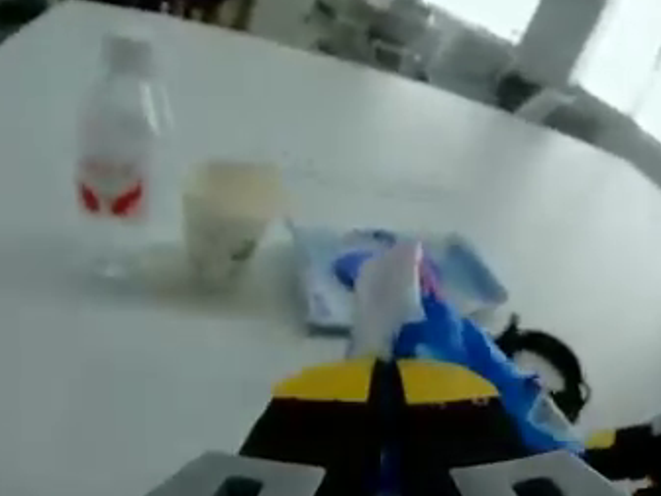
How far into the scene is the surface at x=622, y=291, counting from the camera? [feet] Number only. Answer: 1.8
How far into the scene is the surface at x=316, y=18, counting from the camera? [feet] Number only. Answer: 9.2
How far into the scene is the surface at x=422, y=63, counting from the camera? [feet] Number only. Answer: 7.9
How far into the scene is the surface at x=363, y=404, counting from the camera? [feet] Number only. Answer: 0.3
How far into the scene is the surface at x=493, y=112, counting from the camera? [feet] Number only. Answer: 4.0
